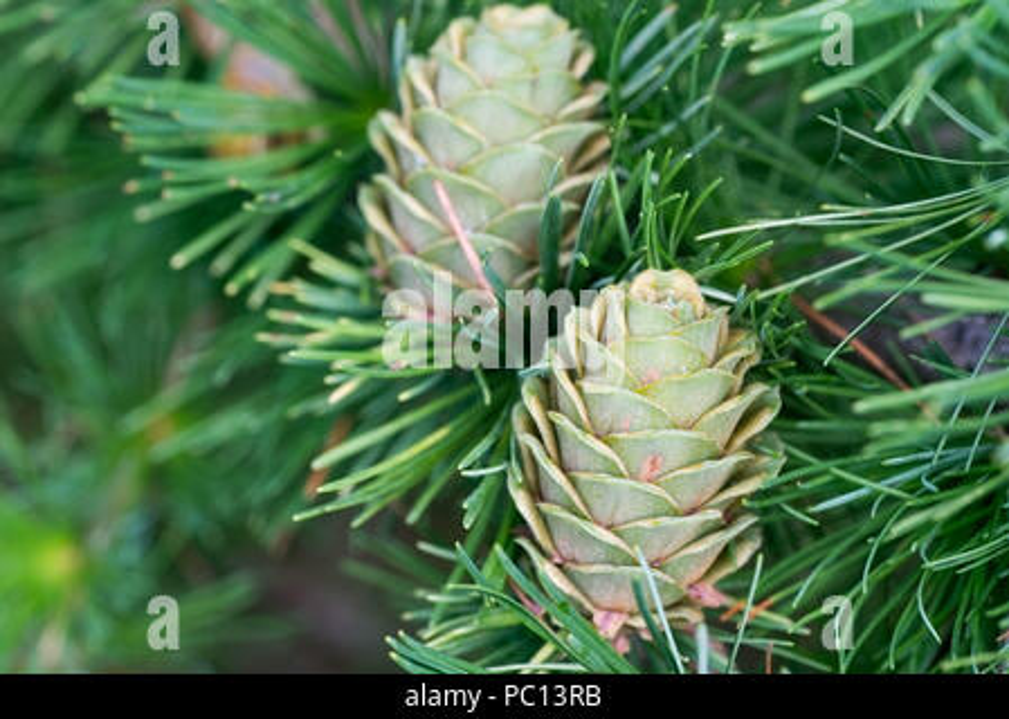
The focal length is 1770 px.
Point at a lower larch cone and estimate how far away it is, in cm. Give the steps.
Position in the image: (641, 450)
Opposite edges: (623, 639), (664, 275)
Size in the image = sqrt((664 - 623)**2 + (639 - 275)**2) = 366 px
Real size ~ 3.1 cm
Depth = focal length * real size / size in the image = 1770 * 3.1 / 366 = 15.0 cm
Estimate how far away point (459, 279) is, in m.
0.165
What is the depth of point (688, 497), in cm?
15.0
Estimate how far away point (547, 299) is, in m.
0.162
